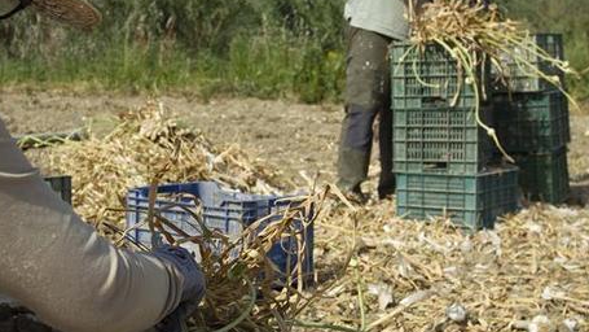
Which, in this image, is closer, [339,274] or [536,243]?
[339,274]

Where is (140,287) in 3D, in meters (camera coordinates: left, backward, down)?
(0.26, -1.55, 0.21)

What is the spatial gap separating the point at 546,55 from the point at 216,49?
7.31m

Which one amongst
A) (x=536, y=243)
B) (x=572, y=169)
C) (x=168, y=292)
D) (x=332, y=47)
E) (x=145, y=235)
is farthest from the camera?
(x=332, y=47)

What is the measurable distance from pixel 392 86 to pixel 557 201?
1405 millimetres

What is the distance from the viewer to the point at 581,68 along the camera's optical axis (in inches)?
416

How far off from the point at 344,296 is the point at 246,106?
544 cm

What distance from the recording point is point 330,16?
463 inches

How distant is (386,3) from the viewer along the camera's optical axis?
5206mm

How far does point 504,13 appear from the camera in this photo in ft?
18.0

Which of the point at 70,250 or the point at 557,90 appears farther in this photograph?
the point at 557,90

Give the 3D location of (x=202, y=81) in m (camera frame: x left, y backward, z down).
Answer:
(1.03, -10.13, -0.95)

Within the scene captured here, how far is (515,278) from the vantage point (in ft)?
13.9

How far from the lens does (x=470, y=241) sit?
479 centimetres

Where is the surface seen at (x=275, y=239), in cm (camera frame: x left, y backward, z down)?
(5, -230, 18)

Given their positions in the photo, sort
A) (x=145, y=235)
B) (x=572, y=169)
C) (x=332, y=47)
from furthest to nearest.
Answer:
(x=332, y=47) > (x=572, y=169) > (x=145, y=235)

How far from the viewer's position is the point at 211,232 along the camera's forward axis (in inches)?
86.4

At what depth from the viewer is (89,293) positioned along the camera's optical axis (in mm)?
1435

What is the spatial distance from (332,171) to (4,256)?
5.07m

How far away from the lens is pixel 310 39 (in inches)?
468

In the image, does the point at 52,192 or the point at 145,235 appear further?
the point at 145,235

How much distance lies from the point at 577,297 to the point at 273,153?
319 cm

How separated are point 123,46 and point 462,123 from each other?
23.7ft
